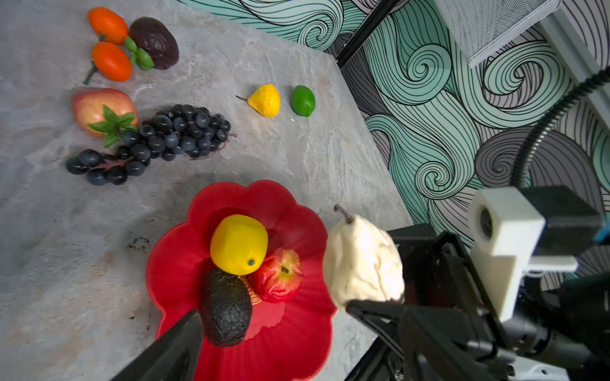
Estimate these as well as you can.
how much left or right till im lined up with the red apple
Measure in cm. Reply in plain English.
The horizontal offset in the image from the tool tip to the red apple is 2.4 centimetres left.
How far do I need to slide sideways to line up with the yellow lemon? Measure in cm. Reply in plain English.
The off-center distance of the yellow lemon from the gripper centerline is 6.7 centimetres left.
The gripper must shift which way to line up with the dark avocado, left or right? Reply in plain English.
In this image, the dark avocado sits on the gripper's left.
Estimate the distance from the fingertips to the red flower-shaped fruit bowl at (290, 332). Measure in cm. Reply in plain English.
The distance separating the red flower-shaped fruit bowl from the fingertips is 24.0 centimetres.
